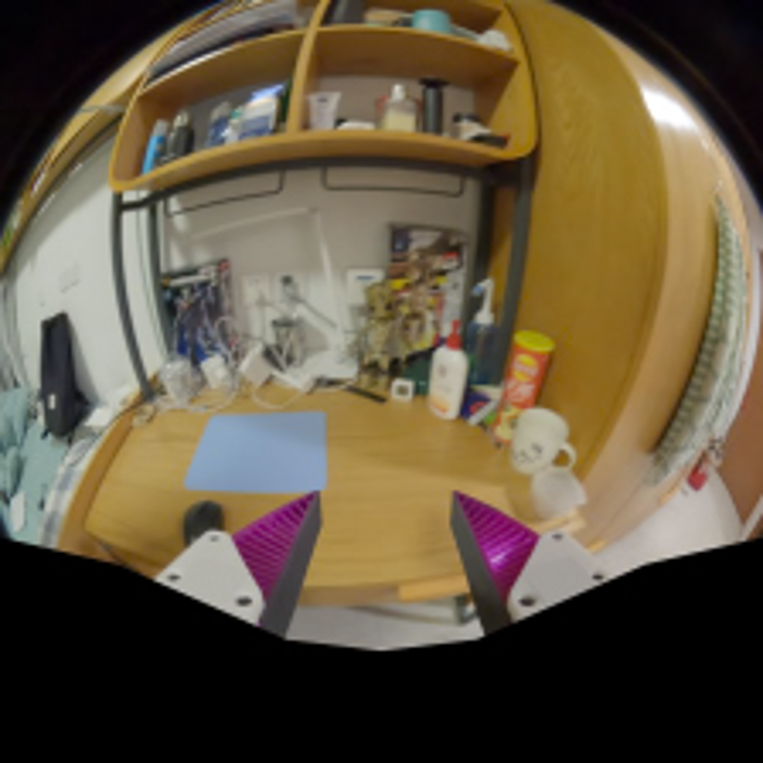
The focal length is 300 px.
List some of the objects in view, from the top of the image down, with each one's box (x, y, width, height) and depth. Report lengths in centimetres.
clear pump bottle: [463, 279, 34, 106], 65.8 cm
white lotion bottle: [429, 320, 41, 99], 56.5 cm
red chip canister: [494, 330, 61, 113], 44.8 cm
white power adapter: [238, 347, 34, 41], 66.9 cm
white power adapter: [201, 354, 31, 34], 67.4 cm
white mug: [511, 409, 65, 64], 44.5 cm
blue mouse pad: [184, 412, 143, 82], 52.2 cm
black computer mouse: [184, 501, 41, 44], 35.9 cm

